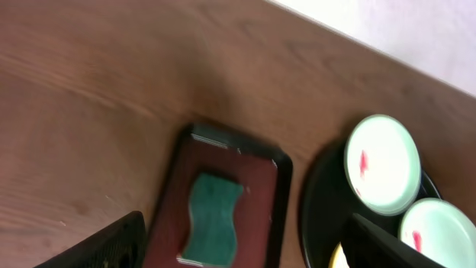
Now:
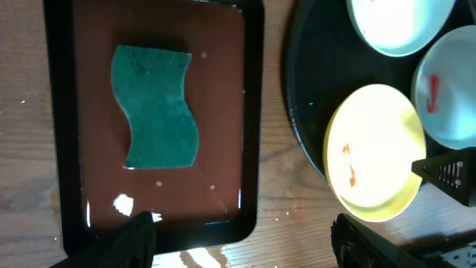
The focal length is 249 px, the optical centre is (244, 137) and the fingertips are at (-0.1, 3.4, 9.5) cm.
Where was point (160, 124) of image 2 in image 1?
[213, 231]
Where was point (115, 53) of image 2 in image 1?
[198, 177]
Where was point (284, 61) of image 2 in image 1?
[302, 204]
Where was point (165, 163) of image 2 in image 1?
[209, 261]
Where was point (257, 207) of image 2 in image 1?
out of view
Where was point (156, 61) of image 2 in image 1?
[221, 186]
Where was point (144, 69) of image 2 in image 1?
[213, 190]
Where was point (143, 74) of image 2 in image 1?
[211, 193]
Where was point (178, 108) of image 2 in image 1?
[227, 221]
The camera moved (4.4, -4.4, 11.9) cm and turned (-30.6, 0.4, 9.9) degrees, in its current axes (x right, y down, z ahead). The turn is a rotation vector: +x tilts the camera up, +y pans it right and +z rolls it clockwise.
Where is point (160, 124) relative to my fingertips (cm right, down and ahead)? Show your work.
Match in image 1: (213, 231)
Lens distortion: small
Without the rotation = (213, 231) rotated by (30.6, -0.4, -9.9) degrees = (217, 98)
Shift in x = 217 - 160 = 57 px
Pixels from centre = 217 - 244 = -27 px
Depth = (focal length * move right - pixels from centre * move ahead) / shift = (249 * 4.4 - (-27) * 11.9) / 57 = (1095.6 - (-321.3)) / 57 = 1416.9 / 57 = 24.9 cm
Right of the camera = (x - centre x) * depth / focal length = (160 - 244) * 24.9 / 249 = -8.4 cm
Down from the camera = (y - centre y) * depth / focal length = (124 - 137) * 24.9 / 249 = -1.3 cm
Offset = (right, down, depth) - fingertips = (-8.4, -1.3, 24.9) - (-0.1, 3.4, 9.5) = (-8.3, -4.7, 15.4) cm
Between the fingers? no
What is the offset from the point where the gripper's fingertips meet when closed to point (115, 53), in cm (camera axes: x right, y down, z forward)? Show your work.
Match in image 1: (198, 177)
Lens distortion: small
Without the rotation = (198, 177) rotated by (30.6, -0.4, -9.9) degrees = (190, 48)
Shift in x = 190 - 115 = 75 px
Pixels from centre = 190 - 244 = -54 px
Depth = (focal length * move right - pixels from centre * move ahead) / shift = (249 * 4.4 - (-54) * 11.9) / 75 = (1095.6 - (-642.6)) / 75 = 1738.2 / 75 = 23.2 cm
Right of the camera: about -12.2 cm
Down from the camera: about -7.9 cm
Offset = (right, down, depth) - fingertips = (-12.2, -7.9, 23.2) - (-0.1, 3.4, 9.5) = (-12.1, -11.3, 13.7) cm
Between the fingers? no
